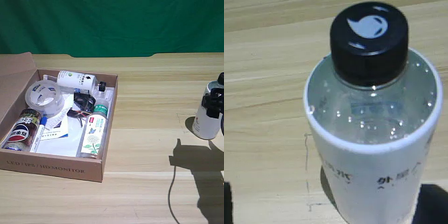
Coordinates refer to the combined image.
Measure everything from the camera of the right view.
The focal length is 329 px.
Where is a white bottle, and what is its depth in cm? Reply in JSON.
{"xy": [373, 153], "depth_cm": 14.2}
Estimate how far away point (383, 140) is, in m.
0.139
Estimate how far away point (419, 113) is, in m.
0.141
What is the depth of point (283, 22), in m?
0.414
